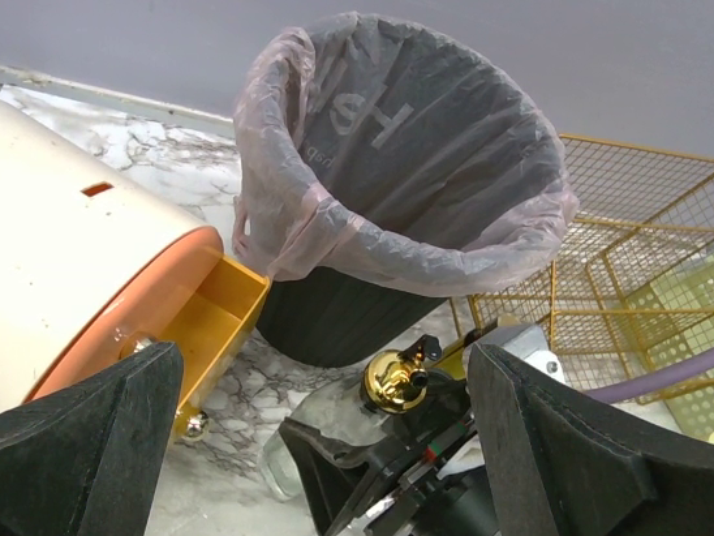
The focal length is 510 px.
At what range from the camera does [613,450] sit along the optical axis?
0.071 metres

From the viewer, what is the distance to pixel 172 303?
1.065 feet

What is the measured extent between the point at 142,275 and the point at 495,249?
21.4cm

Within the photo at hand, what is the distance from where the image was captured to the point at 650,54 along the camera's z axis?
59.3 centimetres

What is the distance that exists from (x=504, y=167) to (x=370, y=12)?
24.2cm

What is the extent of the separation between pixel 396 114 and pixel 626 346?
47.4 cm

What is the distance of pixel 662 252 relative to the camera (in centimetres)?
70.1

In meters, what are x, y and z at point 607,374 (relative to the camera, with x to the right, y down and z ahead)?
(0.338, 0.144, 0.685)

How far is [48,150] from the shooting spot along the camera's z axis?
0.997ft

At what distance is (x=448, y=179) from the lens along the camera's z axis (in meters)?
0.513

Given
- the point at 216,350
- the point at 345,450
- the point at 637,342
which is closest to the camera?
the point at 345,450

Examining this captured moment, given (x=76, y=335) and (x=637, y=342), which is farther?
(x=637, y=342)

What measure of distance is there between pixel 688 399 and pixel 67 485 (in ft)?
2.495

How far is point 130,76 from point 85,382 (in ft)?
2.064

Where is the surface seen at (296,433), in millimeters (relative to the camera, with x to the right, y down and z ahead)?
(-39, 106, 323)

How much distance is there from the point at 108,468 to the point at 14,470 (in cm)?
3.0

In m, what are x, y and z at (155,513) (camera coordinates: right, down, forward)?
(-0.175, 0.213, 0.429)

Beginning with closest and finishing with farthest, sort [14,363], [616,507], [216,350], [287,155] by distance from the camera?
[616,507] → [14,363] → [287,155] → [216,350]

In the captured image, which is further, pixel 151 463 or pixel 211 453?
pixel 211 453

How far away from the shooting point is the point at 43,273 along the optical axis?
0.822ft

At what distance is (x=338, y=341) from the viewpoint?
0.475m

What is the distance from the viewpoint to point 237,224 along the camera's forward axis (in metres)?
0.469

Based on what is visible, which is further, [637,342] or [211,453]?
[637,342]
